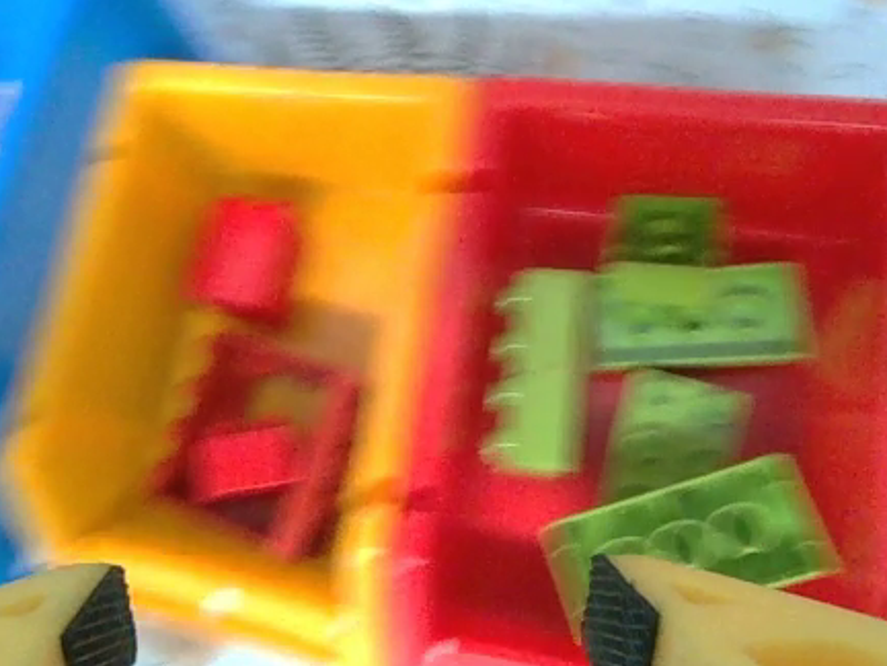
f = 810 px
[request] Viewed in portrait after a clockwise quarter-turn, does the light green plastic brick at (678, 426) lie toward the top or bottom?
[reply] Bottom.
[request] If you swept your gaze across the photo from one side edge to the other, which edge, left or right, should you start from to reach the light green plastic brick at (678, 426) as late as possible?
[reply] Left.
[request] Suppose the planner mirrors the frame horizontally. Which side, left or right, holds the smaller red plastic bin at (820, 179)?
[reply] Left.
